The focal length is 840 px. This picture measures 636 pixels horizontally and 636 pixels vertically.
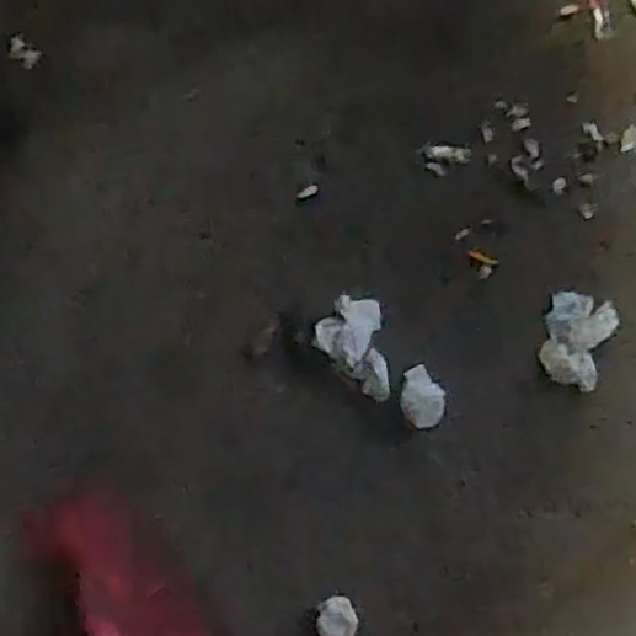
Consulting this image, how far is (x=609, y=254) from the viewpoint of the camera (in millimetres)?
1028

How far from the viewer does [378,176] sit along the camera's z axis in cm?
102.3

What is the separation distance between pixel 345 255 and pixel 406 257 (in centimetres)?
7.3

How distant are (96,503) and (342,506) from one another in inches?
11.15

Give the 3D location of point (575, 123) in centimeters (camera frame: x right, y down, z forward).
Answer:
(31.3, -23.7, 106.1)

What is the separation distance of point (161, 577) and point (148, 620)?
0.159 ft

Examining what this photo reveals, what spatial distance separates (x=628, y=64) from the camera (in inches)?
43.03

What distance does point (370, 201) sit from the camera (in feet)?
3.350

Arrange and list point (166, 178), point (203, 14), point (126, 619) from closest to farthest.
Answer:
point (126, 619), point (166, 178), point (203, 14)

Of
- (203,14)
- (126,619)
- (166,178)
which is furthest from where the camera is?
(203,14)

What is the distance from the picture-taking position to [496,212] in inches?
40.79

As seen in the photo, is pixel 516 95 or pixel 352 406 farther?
pixel 516 95

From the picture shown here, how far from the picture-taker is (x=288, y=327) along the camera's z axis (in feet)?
3.244

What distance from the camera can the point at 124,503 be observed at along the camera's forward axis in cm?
95.0

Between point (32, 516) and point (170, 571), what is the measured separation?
168 mm

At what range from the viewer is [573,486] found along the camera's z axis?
3.218ft

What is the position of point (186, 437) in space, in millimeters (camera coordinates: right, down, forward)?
(-153, 139, 970)

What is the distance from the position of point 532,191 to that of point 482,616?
1.654 feet

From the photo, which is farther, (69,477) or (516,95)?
(516,95)

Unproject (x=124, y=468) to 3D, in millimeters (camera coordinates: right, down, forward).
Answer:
(-223, 173, 958)

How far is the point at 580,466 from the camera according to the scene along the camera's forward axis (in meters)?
0.985

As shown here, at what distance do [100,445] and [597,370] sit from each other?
22.66 inches

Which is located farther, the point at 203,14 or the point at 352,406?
the point at 203,14
